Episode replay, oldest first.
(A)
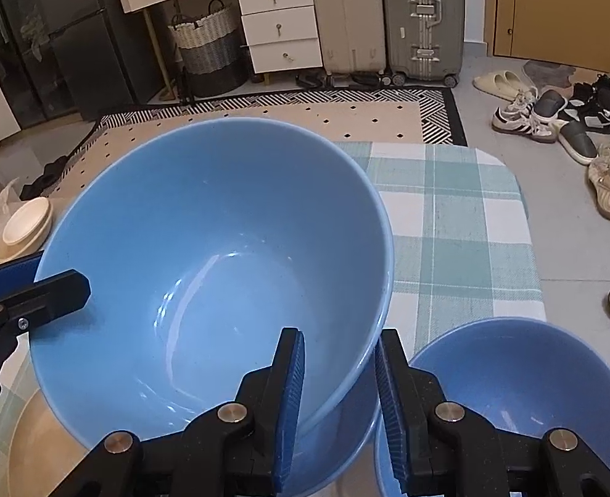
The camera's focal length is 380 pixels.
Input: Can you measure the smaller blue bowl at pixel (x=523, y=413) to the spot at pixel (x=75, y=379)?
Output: Around 33.1 centimetres
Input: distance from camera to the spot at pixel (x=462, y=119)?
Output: Around 155.0 centimetres
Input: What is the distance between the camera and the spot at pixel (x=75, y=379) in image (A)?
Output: Around 16.3 centimetres
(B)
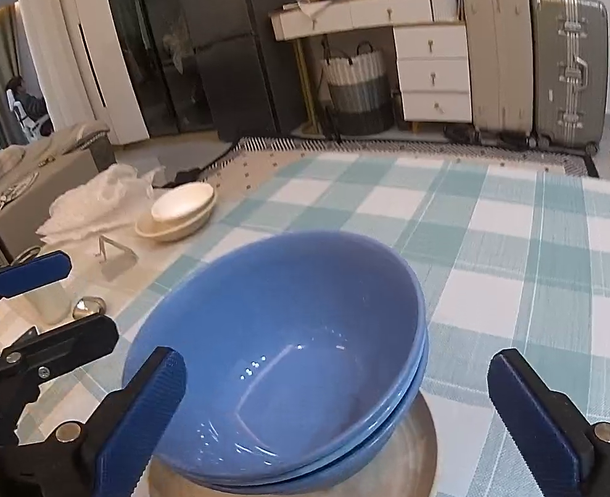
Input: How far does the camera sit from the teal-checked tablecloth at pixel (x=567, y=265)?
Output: Around 36.7 centimetres
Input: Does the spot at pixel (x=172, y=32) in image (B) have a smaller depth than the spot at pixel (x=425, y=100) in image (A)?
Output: No
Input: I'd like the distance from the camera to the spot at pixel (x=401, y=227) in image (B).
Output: Around 52.0 centimetres
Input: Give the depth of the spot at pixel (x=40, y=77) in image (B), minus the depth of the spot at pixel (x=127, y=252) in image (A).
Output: 258.7 centimetres
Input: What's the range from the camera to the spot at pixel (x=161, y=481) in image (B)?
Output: Around 23.7 centimetres
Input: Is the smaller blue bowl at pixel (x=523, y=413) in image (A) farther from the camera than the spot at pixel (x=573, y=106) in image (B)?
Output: No
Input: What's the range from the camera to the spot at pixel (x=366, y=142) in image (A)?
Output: Around 62.1 centimetres
